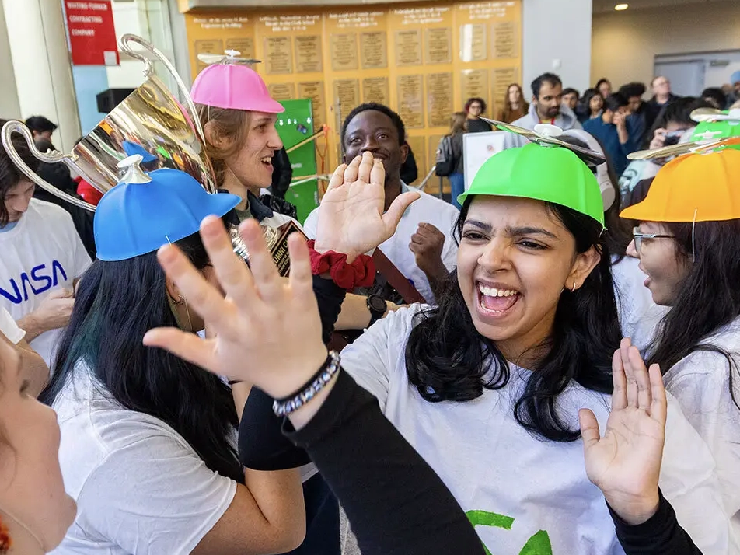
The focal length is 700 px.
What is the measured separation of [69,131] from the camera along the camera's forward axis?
672 cm

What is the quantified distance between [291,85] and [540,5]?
288 cm

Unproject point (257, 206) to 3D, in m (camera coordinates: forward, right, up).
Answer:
(2.49, -0.40, 0.25)

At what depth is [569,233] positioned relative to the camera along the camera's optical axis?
1.32 m

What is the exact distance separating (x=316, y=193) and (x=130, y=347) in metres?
5.36

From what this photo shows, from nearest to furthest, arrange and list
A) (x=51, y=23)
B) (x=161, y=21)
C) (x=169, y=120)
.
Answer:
(x=169, y=120)
(x=51, y=23)
(x=161, y=21)

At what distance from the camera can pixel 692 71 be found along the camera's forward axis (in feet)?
38.1

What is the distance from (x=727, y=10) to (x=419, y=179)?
6.28 meters

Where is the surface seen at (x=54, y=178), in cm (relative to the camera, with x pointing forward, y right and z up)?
(379, -174, 54)

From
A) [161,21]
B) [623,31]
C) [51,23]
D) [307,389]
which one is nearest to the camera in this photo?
[307,389]

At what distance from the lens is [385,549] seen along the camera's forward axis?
2.29 feet

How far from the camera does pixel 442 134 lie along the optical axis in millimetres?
8275

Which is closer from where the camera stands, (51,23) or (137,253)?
(137,253)

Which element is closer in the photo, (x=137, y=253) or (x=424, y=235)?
(x=137, y=253)

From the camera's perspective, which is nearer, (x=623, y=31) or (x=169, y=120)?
(x=169, y=120)

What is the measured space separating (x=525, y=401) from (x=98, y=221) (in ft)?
2.65

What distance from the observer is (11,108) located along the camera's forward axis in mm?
6642

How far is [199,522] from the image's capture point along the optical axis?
1.03 metres

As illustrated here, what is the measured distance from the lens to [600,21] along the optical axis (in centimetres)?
1166

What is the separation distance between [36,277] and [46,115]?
483 centimetres

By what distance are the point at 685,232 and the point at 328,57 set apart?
276 inches

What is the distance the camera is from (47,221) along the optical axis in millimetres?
2512

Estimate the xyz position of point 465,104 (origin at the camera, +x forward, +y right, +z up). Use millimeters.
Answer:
(8164, 1066, 1948)
